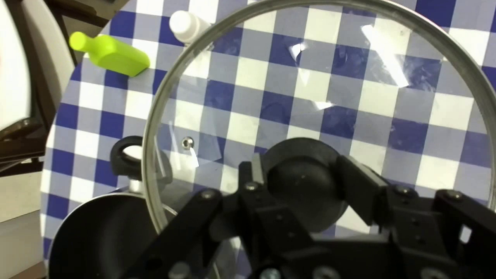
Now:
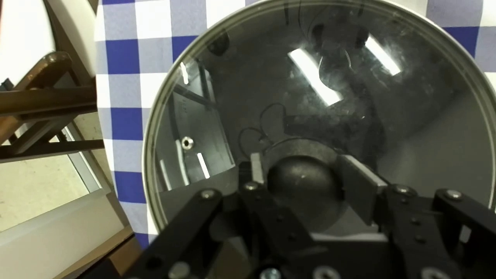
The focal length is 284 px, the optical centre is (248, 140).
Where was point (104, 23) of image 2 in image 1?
[56, 136]
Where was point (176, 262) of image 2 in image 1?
on the gripper
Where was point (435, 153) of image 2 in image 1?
out of view
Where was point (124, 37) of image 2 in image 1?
[68, 149]
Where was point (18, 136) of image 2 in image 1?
out of view
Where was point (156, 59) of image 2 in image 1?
[86, 169]
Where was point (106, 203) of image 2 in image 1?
hidden
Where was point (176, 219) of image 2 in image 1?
on the gripper
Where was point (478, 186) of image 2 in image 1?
out of view
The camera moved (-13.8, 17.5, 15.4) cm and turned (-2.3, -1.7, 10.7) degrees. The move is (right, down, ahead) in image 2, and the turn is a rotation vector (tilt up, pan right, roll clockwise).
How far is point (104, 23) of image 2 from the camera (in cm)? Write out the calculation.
Same point in image 1: (56, 136)
Lens distortion: small
With the camera's turn undone = (56, 136) rotated by (2.3, 1.7, -10.7) degrees = (70, 159)
Parallax in y = 159 - 23 = 136 px
Pixels from centre = 159 - 140 = 19 px
Depth = (focal length * move down - pixels from centre * move ahead) / parallax = (284 * 17.5 - 19 * 15.4) / 136 = (4970 - 292.6) / 136 = 4677.4 / 136 = 34.4 cm
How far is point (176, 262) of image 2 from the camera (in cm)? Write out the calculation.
Same point in image 1: it moves with the camera, so can't triangulate
Estimated depth ≈ 8.4 cm
